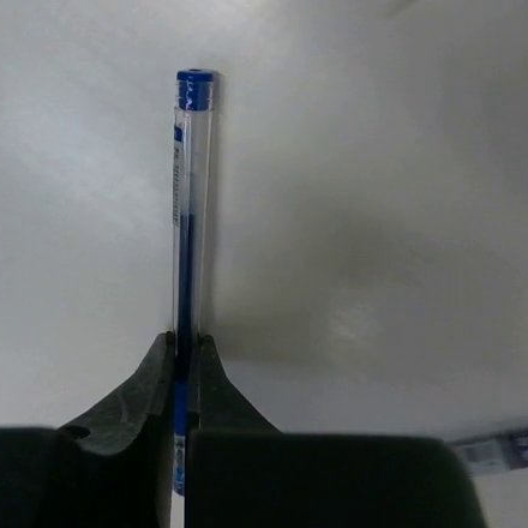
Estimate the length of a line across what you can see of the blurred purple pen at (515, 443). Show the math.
Real span ~ 1.2 cm
Edges: (512, 428), (520, 468)
Span in the image = sqrt((520 - 512)**2 + (468 - 428)**2) = 41 px
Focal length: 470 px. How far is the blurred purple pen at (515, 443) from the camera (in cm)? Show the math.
Distance = focal length * real span / span in the image = 470 * 1.2 / 41 = 13.8 cm
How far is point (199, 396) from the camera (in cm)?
9.4
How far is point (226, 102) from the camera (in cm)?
11.0
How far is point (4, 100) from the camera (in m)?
0.120
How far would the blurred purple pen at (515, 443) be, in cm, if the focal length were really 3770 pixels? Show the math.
Distance = focal length * real span / span in the image = 3770 * 1.2 / 41 = 110.3 cm
